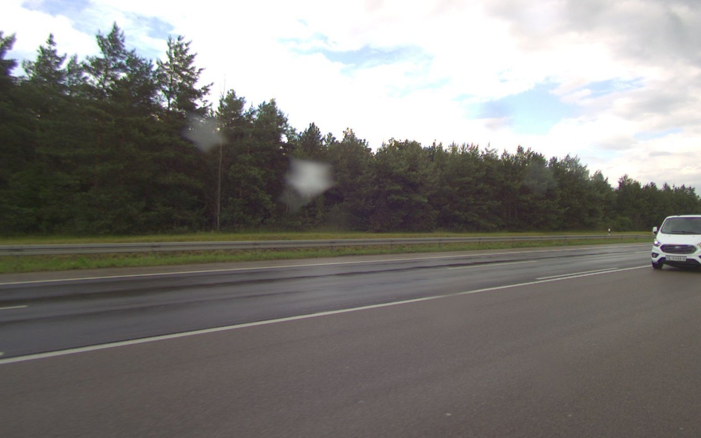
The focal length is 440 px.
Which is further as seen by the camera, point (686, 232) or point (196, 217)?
point (196, 217)

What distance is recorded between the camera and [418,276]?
12489mm

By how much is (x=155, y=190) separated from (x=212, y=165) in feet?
14.8

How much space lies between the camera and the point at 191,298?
8.75 meters

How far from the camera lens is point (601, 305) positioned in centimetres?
823

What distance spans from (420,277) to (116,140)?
1984 centimetres

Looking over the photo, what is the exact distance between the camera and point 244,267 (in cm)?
1506

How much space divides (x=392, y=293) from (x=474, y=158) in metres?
38.6

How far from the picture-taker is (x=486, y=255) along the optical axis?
68.4ft

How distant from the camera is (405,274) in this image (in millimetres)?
12934

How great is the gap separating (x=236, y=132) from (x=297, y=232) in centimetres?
854

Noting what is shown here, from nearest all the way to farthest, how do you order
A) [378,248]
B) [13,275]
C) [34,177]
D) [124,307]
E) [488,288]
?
[124,307]
[488,288]
[13,275]
[378,248]
[34,177]

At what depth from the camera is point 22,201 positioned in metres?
25.8

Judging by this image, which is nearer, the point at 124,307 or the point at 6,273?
the point at 124,307

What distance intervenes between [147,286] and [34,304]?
260 centimetres

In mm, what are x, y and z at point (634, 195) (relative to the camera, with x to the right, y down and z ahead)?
(46577, -3712, 71586)

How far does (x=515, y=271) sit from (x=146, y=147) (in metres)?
20.3

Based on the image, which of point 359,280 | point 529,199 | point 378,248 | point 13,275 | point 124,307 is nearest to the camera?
point 124,307

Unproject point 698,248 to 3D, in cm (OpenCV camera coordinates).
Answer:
(1183, 98, 1475)

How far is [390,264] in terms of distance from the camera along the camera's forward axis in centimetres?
1590

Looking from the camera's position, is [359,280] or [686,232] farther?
[686,232]

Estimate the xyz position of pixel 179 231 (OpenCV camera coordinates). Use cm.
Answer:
(-1003, 71, 2626)

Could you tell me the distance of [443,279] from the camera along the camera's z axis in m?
11.9
